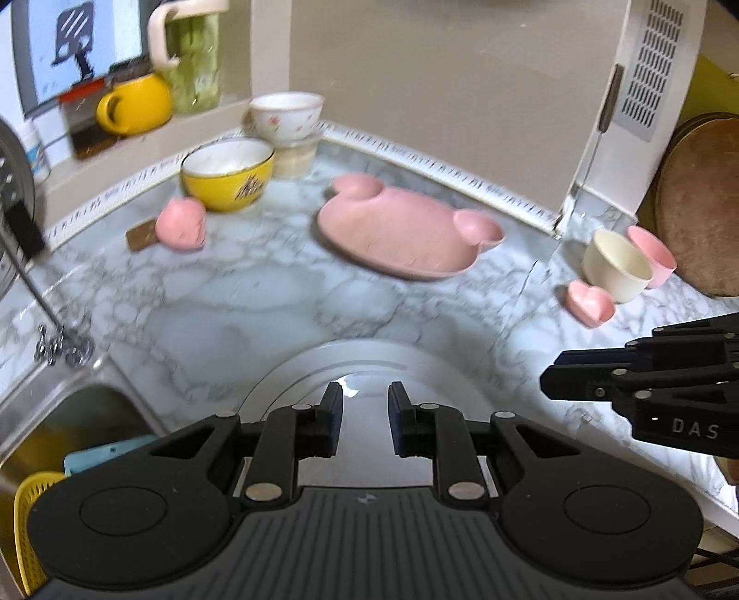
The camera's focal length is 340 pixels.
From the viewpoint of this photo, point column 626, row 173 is 46.8 cm away.
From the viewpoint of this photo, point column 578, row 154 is 33.0 cm away.
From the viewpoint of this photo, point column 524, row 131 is 35.6 cm away.
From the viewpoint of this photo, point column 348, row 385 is 27.7 cm away.
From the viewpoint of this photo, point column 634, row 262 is 41.4 cm away.
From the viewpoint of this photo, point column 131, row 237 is 38.6 cm away.
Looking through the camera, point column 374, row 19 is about 35.7 cm away.
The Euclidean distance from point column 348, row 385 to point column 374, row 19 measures 47.1 cm.
